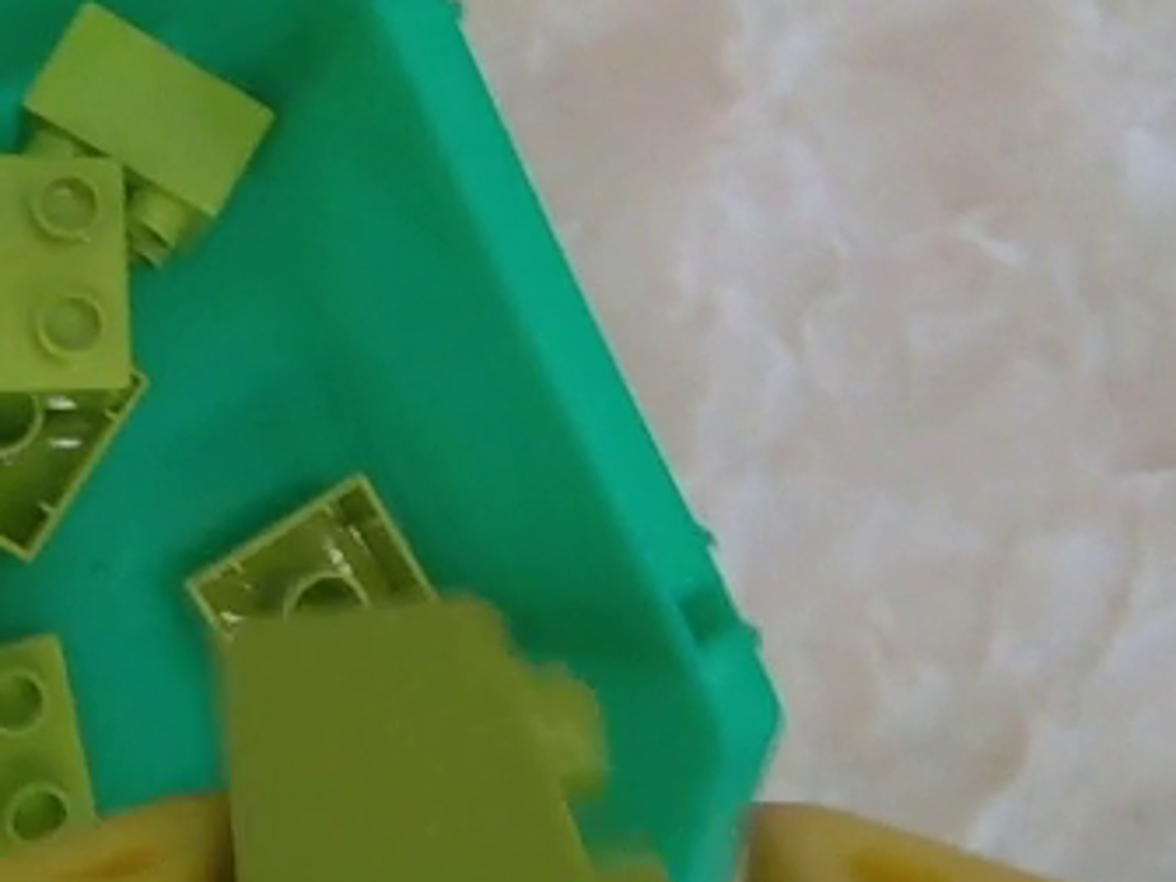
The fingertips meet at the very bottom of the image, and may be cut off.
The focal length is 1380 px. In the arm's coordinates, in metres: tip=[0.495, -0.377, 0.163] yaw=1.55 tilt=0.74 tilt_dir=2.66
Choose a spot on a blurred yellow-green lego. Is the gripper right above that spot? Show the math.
Blurred yellow-green lego: pixel (425, 880)
Spot straight below the gripper: (499, 867)
Offset right in the picture: about -0.011 m
Offset up in the picture: about 0.003 m
Picture right, in the arm's axes = (cos(yaw), sin(yaw)) = (cos(1.55), sin(1.55)) = (0.021, 1.000)
Picture up, in the arm's axes = (-sin(yaw), cos(yaw)) = (-1.000, 0.021)
Move = offset right * picture right + offset up * picture up = -0.011 * (0.021, 1.000) + 0.003 * (-1.000, 0.021) = (-0.003, -0.011) m
Target = tip + move = (0.495, -0.377) + (-0.003, -0.011) = (0.492, -0.388) m
Length of the move = sqrt((-0.003)^2 + (-0.011)^2) = 0.011 m
Lined up (within 0.02 m)? 0.011 < 0.02, so yes
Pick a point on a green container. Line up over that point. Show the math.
Green container: pixel (442, 218)
Spot straight below the gripper: (499, 867)
Offset right in the picture: about 0.020 m (measured in the arm's xy plane; from this camera angle, the point appears left of the landing spot)
Offset up in the picture: about 0.067 m
Picture right, in the arm's axes = (cos(yaw), sin(yaw)) = (cos(1.55), sin(1.55)) = (0.021, 1.000)
Picture up, in the arm's axes = (-sin(yaw), cos(yaw)) = (-1.000, 0.021)
Move = offset right * picture right + offset up * picture up = 0.020 * (0.021, 1.000) + 0.067 * (-1.000, 0.021) = (-0.067, 0.021) m
Target = tip + move = (0.495, -0.377) + (-0.067, 0.021) = (0.428, -0.356) m
Length of the move = sqrt((-0.067)^2 + 0.021^2) = 0.070 m
Lined up before moving (within 0.02 m)? 0.070 >= 0.02, so no
